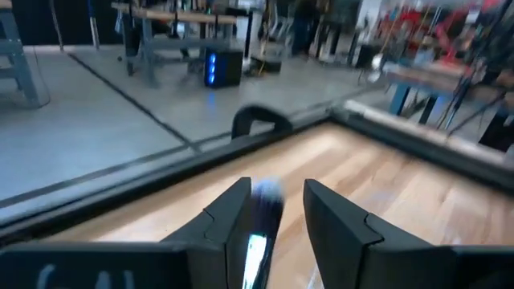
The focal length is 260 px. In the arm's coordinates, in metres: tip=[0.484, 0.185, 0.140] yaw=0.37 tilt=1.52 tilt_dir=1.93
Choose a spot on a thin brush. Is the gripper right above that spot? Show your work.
Thin brush: at (263, 209)
Spot straight below the gripper: (276, 217)
Offset right in the picture ≈ -0.006 m
Offset up in the picture ≈ 0.001 m
Picture right, in the arm's axes = (cos(yaw), sin(yaw)) = (cos(0.37), sin(0.37)) = (0.932, 0.362)
Picture up, in the arm's axes = (-sin(yaw), cos(yaw)) = (-0.362, 0.932)
Move = offset right * picture right + offset up * picture up = -0.006 * (0.932, 0.362) + 0.001 * (-0.362, 0.932) = (-0.006, -0.001) m
New position = tip + move = (0.484, 0.185) + (-0.006, -0.001) = (0.478, 0.184) m
Distance to move = sqrt((-0.006)^2 + (-0.001)^2) = 0.006 m
Lined up (within 0.02 m)? 0.006 < 0.02, so yes
